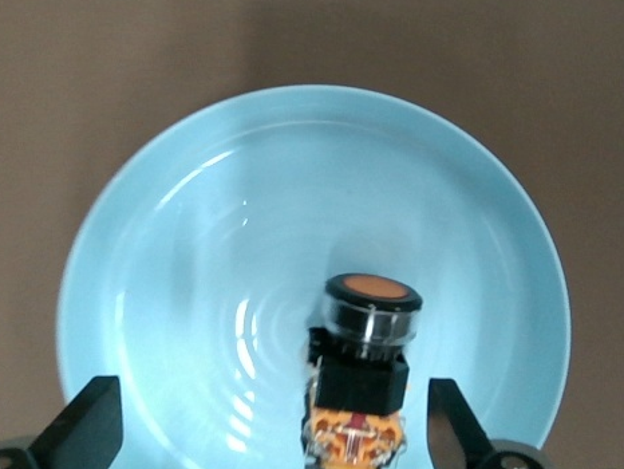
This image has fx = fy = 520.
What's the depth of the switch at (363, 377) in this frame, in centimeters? approx. 18.1 centimeters
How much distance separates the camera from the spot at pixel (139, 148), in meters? approx. 0.198 meters
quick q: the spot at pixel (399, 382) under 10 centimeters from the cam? no
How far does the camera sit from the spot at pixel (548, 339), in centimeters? approx. 19.5 centimeters
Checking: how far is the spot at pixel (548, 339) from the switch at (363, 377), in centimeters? approx. 7.2 centimeters
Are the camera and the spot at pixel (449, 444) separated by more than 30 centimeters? no
